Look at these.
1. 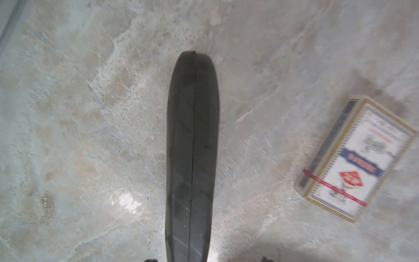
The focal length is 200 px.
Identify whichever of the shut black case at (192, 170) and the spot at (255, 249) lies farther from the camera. spot at (255, 249)
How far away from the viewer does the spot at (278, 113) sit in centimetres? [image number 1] 17.0
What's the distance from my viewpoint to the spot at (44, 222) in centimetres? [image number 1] 16.9
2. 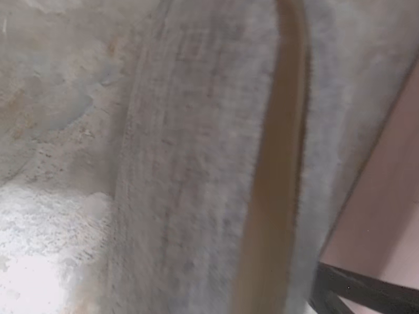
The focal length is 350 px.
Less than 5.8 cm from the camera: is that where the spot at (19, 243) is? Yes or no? No
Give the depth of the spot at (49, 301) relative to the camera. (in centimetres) 12.4
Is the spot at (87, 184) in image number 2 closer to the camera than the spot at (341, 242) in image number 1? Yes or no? Yes
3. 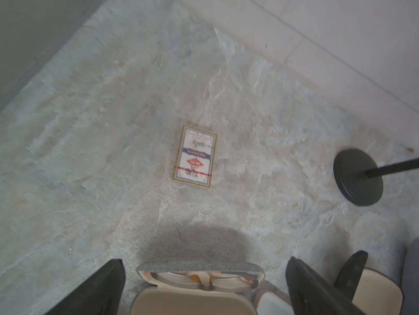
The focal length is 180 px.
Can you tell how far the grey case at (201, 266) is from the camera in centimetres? 19.8
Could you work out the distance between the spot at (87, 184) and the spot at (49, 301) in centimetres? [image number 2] 4.6
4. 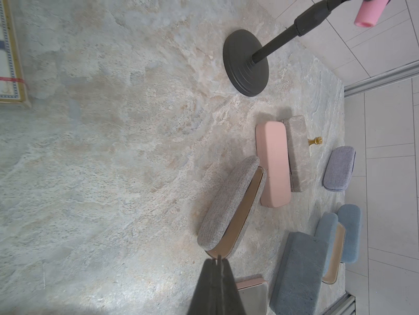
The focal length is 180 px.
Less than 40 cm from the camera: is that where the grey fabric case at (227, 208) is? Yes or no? Yes
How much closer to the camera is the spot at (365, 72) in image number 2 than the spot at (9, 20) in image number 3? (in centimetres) 8.0
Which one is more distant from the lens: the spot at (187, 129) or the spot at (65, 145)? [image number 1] spot at (65, 145)
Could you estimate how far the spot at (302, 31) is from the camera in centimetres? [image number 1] 16.2
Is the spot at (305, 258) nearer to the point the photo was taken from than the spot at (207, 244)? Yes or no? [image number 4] No
